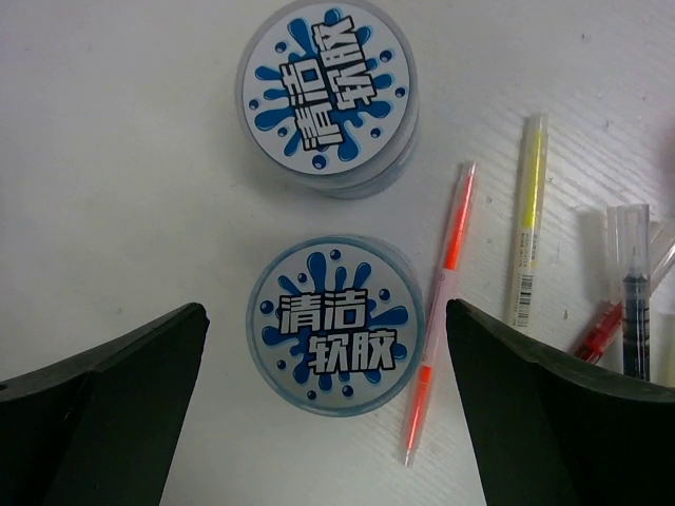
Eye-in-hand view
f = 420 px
**Question:** If I flick the orange pen at [446, 284] sideways toward whichever left-or-right border of the image is farthest, does it go left or right?
[a] left
[b] right
**Answer:** [a] left

**Question:** If I widen the canvas only on the side opposite where the yellow pen at [528, 216] lies relative to the gripper, do I extend the right or left edge?
[a] left
[b] right
**Answer:** [a] left

**Question:** A stop to keep the orange pen at [446, 284] from being shoved away by the gripper should go on which side of the orange pen at [446, 284], left or right, in the camera's view?
[a] right
[b] left
**Answer:** [a] right

